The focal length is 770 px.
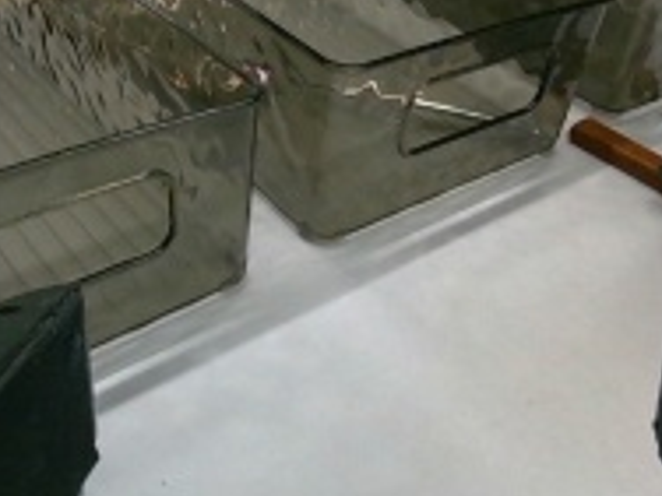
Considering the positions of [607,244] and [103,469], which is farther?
[607,244]

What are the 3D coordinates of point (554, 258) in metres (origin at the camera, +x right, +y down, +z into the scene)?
(0.090, 0.005, 0.309)

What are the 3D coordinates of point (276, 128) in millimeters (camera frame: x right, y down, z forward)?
(-21, -45, 288)

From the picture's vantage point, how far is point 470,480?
22.4 centimetres

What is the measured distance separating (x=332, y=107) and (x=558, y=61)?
0.122 metres

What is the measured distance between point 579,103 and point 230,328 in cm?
24.5

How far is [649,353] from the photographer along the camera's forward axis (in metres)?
0.274

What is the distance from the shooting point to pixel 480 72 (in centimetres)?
31.0

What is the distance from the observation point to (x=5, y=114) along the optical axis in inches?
13.32

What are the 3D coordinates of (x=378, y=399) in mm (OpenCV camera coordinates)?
(15, 49, 244)

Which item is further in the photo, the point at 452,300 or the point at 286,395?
the point at 452,300

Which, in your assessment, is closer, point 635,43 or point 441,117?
point 441,117

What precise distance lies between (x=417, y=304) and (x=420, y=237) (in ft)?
0.129

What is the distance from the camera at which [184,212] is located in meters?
0.235

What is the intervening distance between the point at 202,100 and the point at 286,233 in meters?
0.067

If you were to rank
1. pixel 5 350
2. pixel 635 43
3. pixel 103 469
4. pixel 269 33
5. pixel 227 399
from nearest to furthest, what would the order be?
pixel 5 350 → pixel 103 469 → pixel 227 399 → pixel 269 33 → pixel 635 43

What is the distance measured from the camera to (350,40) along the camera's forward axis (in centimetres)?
43.7

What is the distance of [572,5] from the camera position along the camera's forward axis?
1.016 feet

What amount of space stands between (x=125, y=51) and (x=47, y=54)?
8.4 centimetres

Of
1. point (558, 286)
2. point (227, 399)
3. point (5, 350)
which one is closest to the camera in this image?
point (5, 350)

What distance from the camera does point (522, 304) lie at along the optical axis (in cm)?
28.6

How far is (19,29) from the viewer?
1.232 feet

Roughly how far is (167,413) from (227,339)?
0.035m
